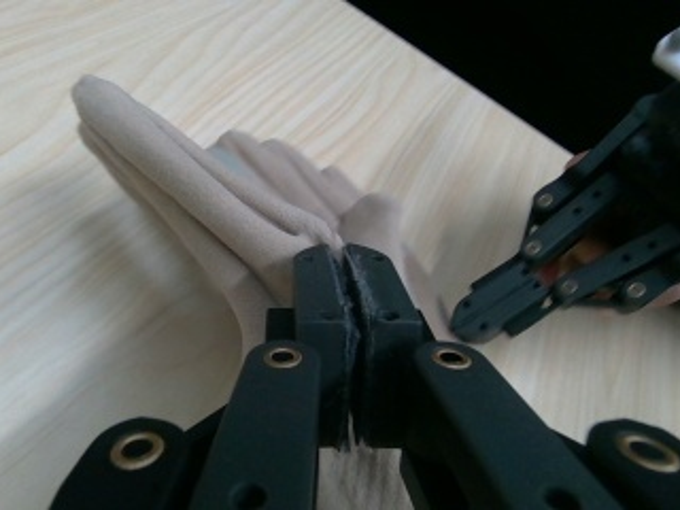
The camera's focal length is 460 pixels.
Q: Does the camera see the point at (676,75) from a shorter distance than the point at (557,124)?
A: yes
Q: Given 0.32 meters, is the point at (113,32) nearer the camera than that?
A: yes
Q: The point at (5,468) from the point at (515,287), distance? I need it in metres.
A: 0.187 meters
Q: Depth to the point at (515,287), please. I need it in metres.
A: 0.193 meters
